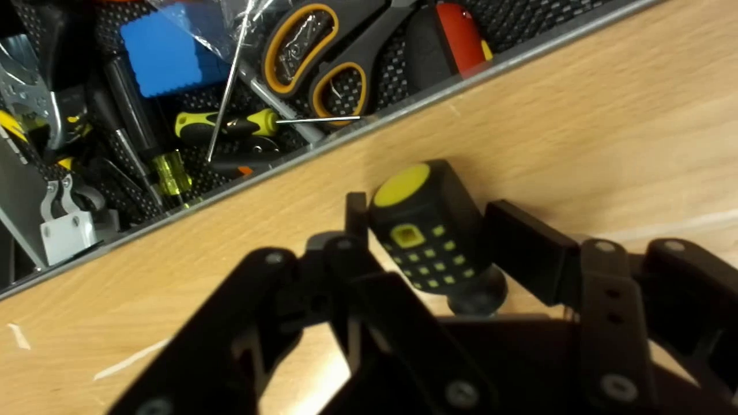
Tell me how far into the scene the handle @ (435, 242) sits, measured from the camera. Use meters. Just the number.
0.149
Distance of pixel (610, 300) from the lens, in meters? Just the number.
0.090
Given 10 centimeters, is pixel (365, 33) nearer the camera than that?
no
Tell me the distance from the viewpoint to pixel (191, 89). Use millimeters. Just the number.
283
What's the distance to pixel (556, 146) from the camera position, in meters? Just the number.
0.171
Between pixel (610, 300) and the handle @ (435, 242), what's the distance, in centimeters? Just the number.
6.5
